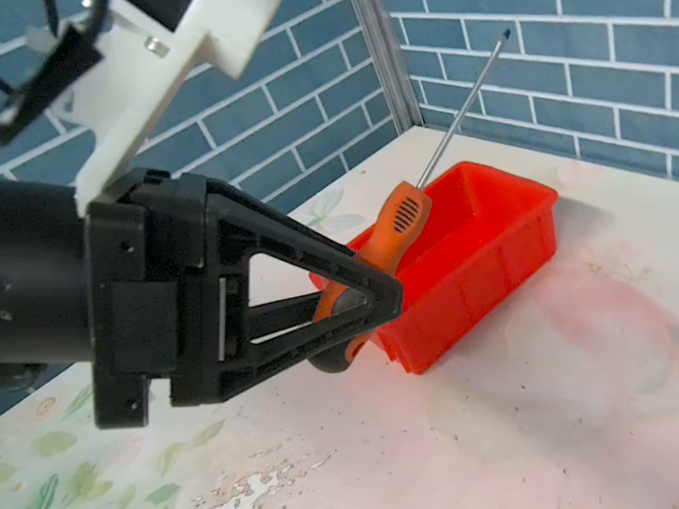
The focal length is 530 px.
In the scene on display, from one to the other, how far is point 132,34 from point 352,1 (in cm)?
62.9

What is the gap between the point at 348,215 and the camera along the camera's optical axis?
67.4 centimetres

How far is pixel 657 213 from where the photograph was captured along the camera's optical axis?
449mm

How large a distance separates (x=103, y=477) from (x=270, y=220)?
0.399 meters

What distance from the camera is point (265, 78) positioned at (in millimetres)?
729

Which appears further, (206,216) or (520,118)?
(520,118)

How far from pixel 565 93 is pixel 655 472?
16.70 inches

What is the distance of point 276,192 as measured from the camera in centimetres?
77.4

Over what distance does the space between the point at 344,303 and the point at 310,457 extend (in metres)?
0.234

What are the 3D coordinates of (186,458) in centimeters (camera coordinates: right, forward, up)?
(-12.1, 47.7, -16.1)

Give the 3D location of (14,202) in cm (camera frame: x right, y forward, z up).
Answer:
(-8.8, 18.6, 1.2)

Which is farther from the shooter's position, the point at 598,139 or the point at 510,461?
the point at 598,139

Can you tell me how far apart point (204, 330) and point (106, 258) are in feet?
0.103

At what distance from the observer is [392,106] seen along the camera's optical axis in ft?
2.676

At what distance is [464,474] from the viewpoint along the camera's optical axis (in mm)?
339

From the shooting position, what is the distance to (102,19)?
0.169 metres

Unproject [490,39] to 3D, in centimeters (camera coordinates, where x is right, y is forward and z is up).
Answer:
(18.3, 63.1, 23.8)

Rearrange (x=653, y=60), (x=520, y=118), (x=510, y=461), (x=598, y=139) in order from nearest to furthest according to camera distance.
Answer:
(x=510, y=461), (x=653, y=60), (x=598, y=139), (x=520, y=118)

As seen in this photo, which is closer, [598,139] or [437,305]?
[437,305]

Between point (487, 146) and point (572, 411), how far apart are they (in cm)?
42.1

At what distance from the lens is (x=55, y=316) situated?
181 millimetres

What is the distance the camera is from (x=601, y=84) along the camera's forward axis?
527mm

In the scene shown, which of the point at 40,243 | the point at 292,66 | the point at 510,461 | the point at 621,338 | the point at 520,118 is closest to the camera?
the point at 40,243
